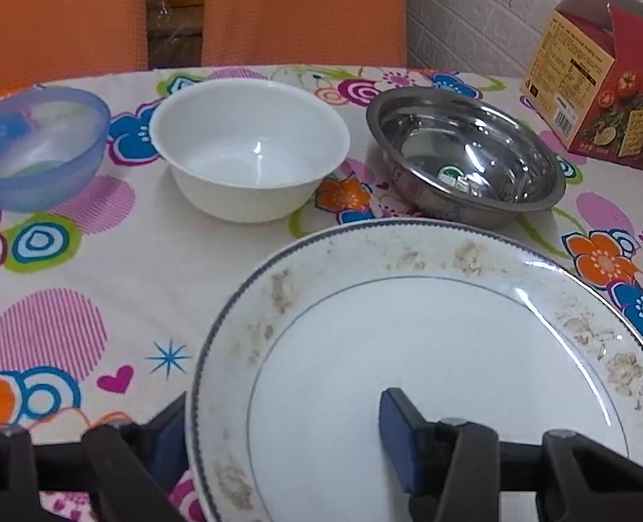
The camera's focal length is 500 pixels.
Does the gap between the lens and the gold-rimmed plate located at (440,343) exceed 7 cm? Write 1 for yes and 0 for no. 1
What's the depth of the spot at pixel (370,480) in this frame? 14.0 cm
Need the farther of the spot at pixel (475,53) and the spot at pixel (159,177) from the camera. the spot at pixel (475,53)
